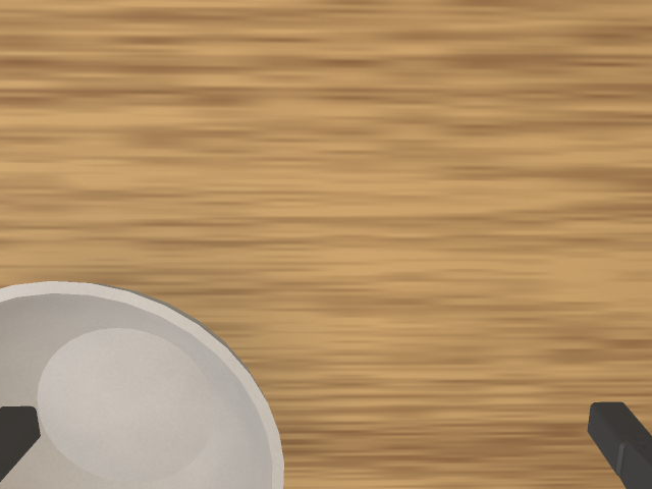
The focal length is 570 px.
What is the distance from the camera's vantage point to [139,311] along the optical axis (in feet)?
0.523

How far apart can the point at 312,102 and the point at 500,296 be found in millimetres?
79

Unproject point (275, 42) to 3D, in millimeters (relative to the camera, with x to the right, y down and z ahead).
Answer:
(-13, -53, 151)

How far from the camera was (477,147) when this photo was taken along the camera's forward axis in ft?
0.511

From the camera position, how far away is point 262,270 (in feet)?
0.552

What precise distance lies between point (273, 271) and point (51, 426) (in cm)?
8.4

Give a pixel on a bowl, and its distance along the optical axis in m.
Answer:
[104,390], 0.176 m

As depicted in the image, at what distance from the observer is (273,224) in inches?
6.47

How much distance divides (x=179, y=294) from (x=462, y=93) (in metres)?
0.099

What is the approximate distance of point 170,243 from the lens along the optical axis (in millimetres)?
167

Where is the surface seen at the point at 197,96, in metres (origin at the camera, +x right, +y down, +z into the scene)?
(-0.034, -0.040, 0.156)

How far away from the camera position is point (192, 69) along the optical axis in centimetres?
15.4

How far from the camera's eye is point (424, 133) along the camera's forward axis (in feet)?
0.510

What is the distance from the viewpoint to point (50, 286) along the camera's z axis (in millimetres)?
137

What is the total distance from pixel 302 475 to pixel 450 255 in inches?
3.42

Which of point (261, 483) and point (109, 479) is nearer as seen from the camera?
point (261, 483)

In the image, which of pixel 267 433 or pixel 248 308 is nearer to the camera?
pixel 267 433
